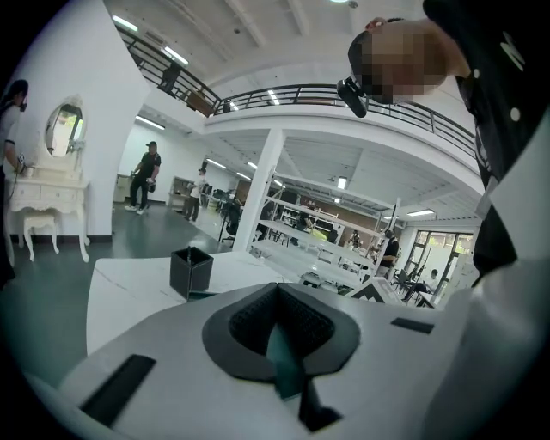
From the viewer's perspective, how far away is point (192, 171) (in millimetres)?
4181

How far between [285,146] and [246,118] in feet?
3.948

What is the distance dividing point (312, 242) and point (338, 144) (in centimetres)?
193.4

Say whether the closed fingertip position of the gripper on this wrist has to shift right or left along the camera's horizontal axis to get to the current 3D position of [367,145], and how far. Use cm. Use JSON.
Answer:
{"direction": "right", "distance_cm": 133.3}

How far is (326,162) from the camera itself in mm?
3118

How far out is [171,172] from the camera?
11.455 feet

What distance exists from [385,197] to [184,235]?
5.692 m

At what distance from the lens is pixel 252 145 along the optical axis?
3.522m

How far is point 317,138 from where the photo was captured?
1903 mm

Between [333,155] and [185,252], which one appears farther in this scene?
[333,155]

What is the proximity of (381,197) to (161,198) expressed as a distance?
7369mm

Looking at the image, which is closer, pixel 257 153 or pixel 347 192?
pixel 347 192

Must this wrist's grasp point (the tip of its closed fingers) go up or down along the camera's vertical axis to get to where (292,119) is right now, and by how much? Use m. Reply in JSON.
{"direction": "up", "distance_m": 1.726}

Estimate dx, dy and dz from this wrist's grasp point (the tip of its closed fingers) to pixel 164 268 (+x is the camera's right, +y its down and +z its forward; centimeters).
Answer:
(-41.2, 12.9, 25.6)

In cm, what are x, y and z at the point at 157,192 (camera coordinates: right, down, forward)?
(-385.8, -82.7, 330.4)

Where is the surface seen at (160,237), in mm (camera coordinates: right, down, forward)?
(-2084, 347, 1856)

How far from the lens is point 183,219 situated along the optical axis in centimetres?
311.6

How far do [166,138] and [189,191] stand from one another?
2007mm

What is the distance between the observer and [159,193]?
3359mm

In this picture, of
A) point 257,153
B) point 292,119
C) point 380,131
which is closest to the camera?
point 380,131

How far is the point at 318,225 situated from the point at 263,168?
4.370 m

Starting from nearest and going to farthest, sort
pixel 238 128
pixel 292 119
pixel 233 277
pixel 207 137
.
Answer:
1. pixel 233 277
2. pixel 292 119
3. pixel 238 128
4. pixel 207 137

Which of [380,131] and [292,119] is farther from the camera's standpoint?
[292,119]

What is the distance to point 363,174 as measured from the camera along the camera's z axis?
9.429 feet

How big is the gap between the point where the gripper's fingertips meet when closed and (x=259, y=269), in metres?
0.555

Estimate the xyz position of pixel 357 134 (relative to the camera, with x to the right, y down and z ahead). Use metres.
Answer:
(1.152, -1.202, 1.487)

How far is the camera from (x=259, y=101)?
2.500m
